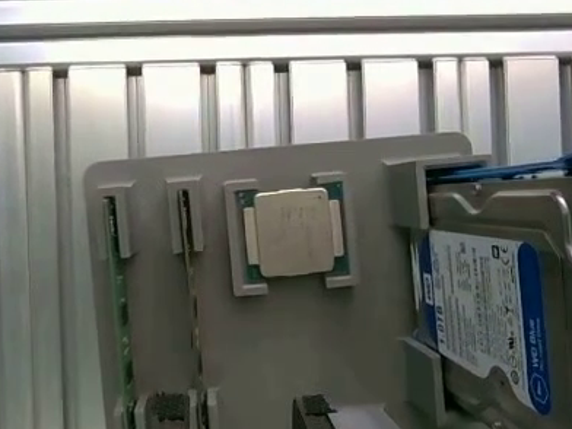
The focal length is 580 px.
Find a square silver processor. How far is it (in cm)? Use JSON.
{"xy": [294, 218], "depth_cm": 29.0}
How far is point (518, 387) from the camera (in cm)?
20.7
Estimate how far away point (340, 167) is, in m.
0.307
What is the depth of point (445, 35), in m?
0.314
